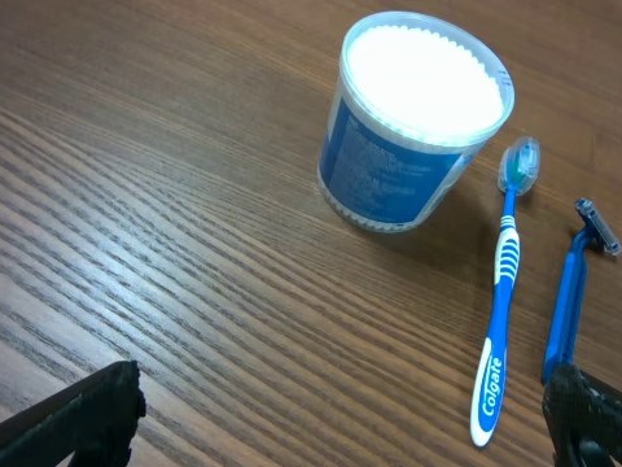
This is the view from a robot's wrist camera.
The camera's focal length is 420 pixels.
Hit the toothbrush at (521, 156) from its right side, as seen in the image: would it move toward the picture's middle?
yes
If the camera pans right, will the blue razor at (596, 232) drift toward the middle of the frame?
yes
Does the left half of the photo contain more or less of the blue razor at (596, 232) than the right half?
less
